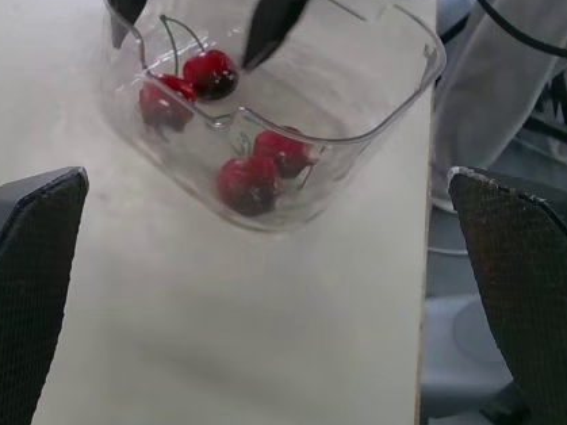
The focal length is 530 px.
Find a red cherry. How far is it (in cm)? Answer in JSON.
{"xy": [248, 182], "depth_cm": 26.2}
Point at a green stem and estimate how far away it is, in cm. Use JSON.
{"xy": [163, 16], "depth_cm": 36.1}
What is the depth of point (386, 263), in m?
0.271
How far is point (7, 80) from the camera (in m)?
0.294
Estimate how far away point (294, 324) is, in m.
0.233
